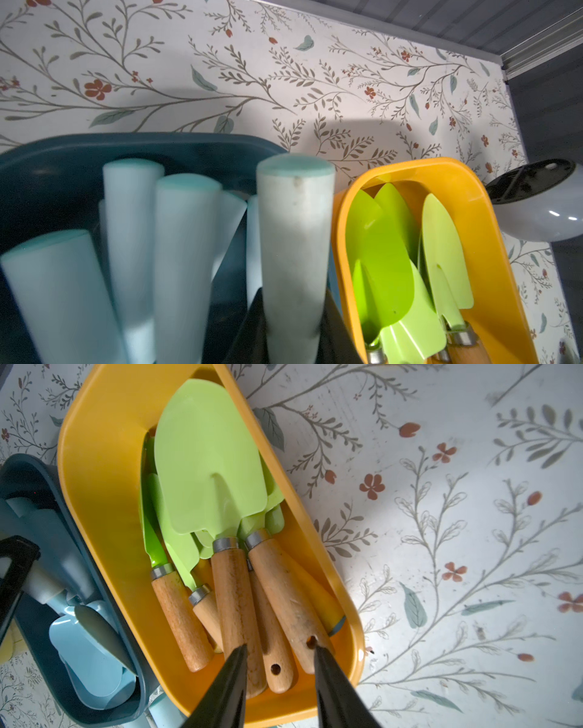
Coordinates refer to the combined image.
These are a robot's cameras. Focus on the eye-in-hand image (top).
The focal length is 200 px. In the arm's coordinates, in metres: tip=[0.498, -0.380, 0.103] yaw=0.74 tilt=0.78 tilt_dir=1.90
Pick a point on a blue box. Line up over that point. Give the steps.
Blue box: pixel (94, 148)
Going straight down, the gripper lands at: (291, 296)
Gap right in the picture ≈ -0.090 m
Gap up in the picture ≈ 0.062 m
Picture right, in the arm's axes = (cos(yaw), sin(yaw)) = (cos(0.74), sin(0.74)) = (0.738, 0.674)
Picture up, in the arm's axes = (-sin(yaw), cos(yaw)) = (-0.674, 0.738)
Move = gap right × picture right + gap up × picture up = -0.090 × (0.738, 0.674) + 0.062 × (-0.674, 0.738) = (-0.108, -0.015) m
New position = tip + move = (0.498, -0.380) + (-0.108, -0.015) = (0.390, -0.395) m
Distance to move = √((-0.108)² + (-0.015)²) = 0.109 m
Lined up to begin with (within 0.02 m)? 0.109 ≥ 0.02, so no
